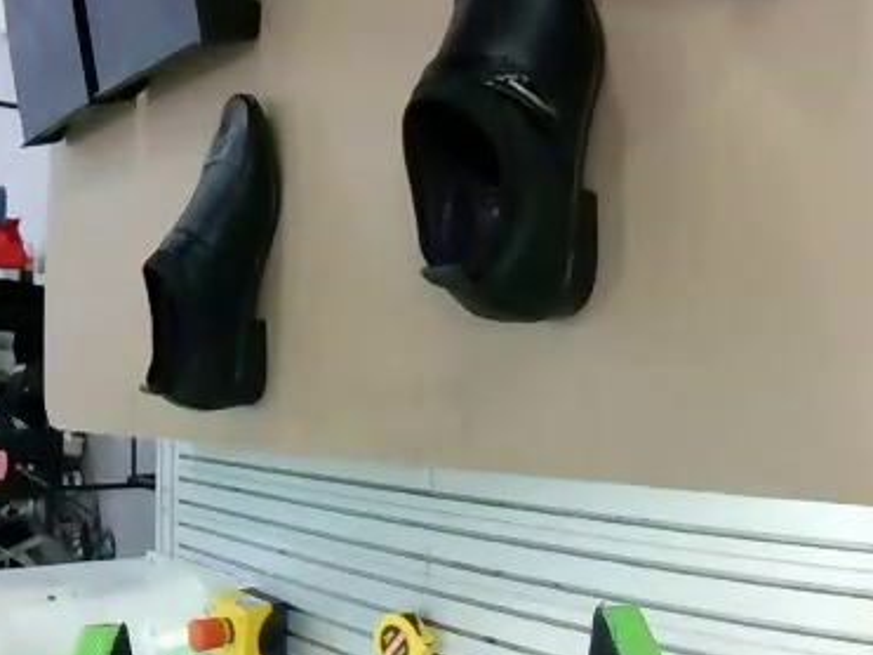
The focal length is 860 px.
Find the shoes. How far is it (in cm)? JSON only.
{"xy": [210, 255], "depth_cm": 67.7}
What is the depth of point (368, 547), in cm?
83.8
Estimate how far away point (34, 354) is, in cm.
196.2
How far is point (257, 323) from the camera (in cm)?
71.8
